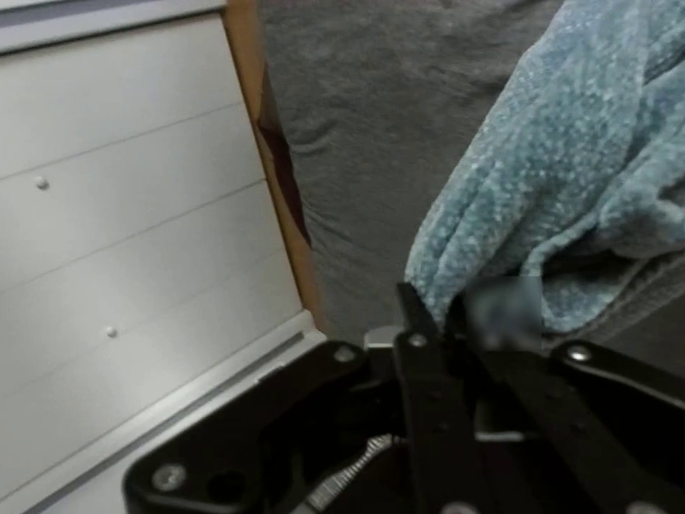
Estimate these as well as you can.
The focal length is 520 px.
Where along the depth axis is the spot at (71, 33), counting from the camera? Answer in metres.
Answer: 1.94
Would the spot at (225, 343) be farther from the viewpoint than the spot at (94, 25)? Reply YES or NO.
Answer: YES
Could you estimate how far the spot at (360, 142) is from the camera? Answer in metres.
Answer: 1.23
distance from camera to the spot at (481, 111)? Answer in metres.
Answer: 0.93
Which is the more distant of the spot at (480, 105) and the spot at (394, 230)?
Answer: spot at (394, 230)
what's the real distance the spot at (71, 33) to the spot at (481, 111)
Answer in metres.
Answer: 1.71
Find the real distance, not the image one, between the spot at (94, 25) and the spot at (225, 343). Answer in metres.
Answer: 1.83
